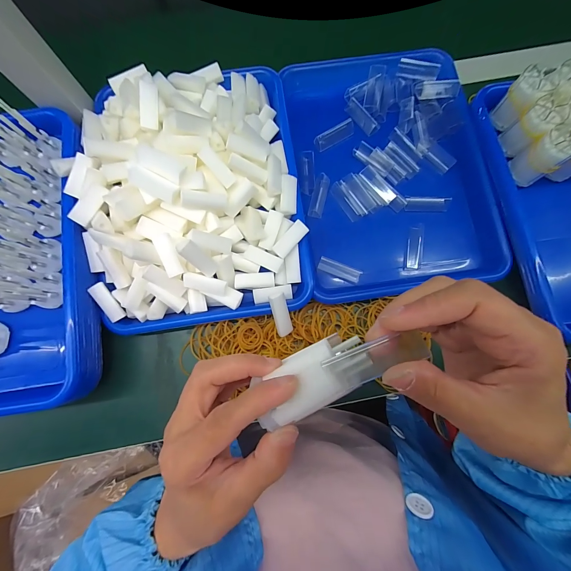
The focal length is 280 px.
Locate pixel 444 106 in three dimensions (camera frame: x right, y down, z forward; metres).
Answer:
(0.217, -0.244, 0.379)

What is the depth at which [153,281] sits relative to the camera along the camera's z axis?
0.296 metres

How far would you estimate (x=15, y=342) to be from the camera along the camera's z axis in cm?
30.2

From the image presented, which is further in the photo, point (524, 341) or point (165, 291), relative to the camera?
point (165, 291)

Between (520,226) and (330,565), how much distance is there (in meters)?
0.377

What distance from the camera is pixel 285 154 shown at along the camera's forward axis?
35.0 centimetres

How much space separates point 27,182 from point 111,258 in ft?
0.408

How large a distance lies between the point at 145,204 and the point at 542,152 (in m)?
0.440

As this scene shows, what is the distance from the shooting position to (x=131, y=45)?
932 mm

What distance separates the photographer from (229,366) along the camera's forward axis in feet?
0.553

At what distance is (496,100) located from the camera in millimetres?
357

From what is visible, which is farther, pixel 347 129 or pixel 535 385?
pixel 347 129

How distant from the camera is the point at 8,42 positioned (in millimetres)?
261

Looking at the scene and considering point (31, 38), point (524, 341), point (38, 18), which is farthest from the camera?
point (38, 18)

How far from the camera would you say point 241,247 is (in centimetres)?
33.6

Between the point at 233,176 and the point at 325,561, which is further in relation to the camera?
the point at 233,176

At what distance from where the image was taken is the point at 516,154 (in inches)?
13.62

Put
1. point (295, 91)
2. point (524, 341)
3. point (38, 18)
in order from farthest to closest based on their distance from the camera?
point (38, 18) → point (295, 91) → point (524, 341)

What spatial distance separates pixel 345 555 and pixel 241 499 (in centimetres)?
9.8

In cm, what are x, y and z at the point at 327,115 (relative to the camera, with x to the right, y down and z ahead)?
(5.9, -24.2, 39.8)

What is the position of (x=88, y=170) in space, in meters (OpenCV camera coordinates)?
(-0.202, -0.118, 0.285)

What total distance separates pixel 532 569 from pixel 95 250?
1.565 feet

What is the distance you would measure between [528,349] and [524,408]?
0.107 ft
